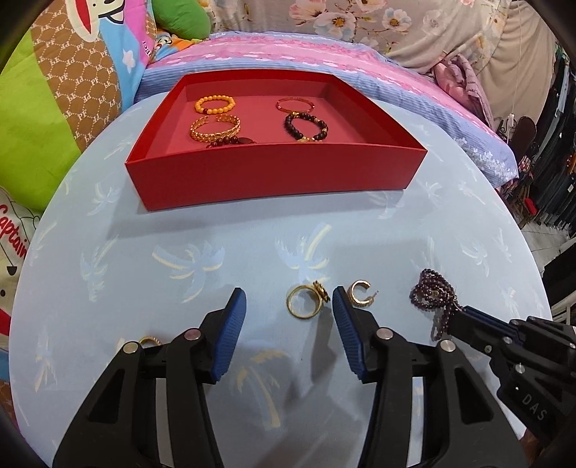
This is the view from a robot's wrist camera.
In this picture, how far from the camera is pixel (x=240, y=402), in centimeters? 9.0 cm
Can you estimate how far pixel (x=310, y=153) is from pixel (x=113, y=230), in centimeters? 16.4 cm
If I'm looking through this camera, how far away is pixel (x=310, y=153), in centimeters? 14.3 cm
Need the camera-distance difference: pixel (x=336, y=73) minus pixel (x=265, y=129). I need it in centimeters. 14.1 cm
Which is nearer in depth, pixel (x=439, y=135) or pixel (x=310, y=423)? pixel (x=310, y=423)
